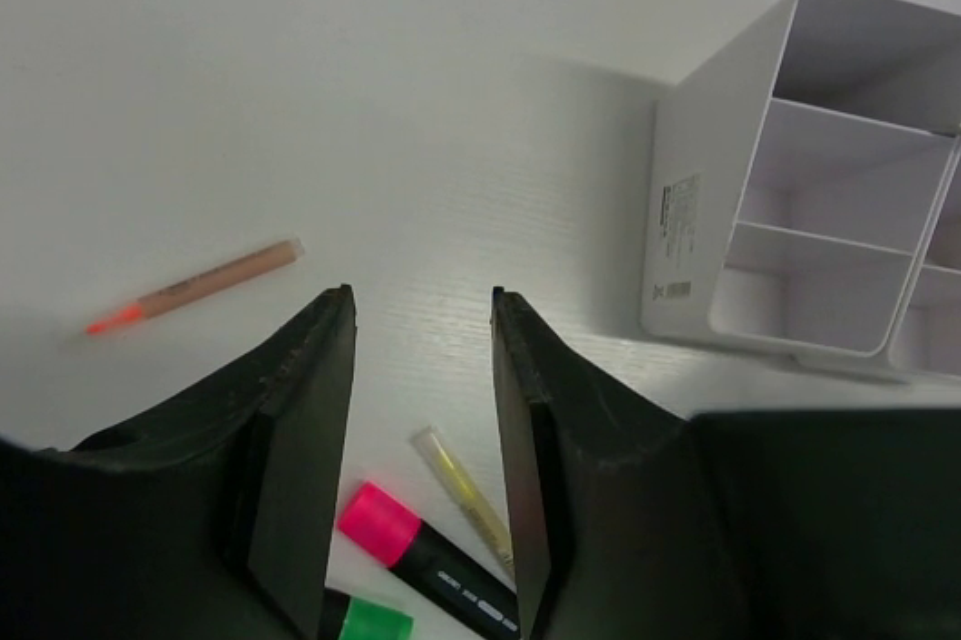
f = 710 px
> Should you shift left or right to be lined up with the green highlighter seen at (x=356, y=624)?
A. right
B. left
B
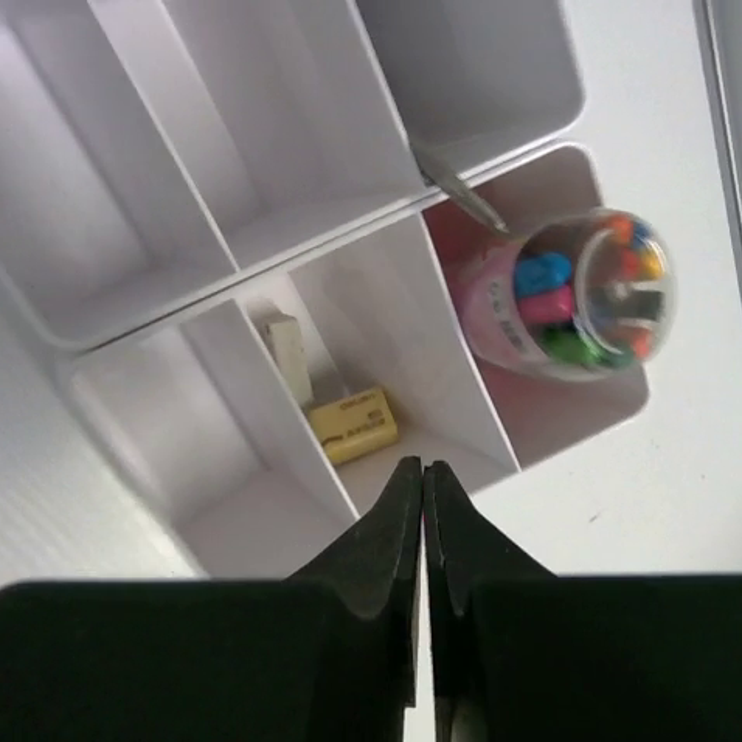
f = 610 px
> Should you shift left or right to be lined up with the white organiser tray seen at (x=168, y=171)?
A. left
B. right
A
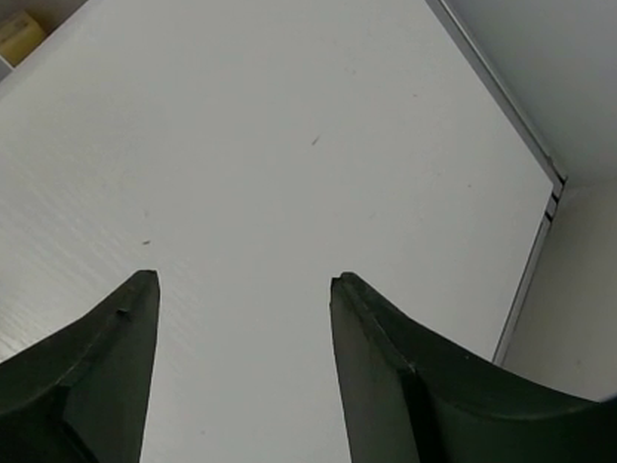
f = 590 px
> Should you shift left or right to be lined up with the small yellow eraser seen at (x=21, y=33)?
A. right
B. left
B
